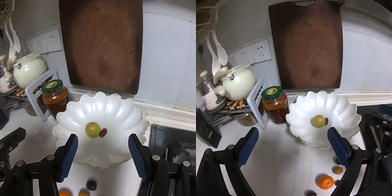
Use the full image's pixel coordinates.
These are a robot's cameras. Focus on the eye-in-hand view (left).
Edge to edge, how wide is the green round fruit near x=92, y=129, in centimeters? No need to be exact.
~5 centimeters
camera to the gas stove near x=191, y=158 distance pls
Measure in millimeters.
~200 millimeters
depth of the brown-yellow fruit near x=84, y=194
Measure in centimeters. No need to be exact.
~20 centimeters
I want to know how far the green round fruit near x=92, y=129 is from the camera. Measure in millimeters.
~323 millimeters
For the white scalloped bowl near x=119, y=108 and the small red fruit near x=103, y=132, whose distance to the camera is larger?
the white scalloped bowl
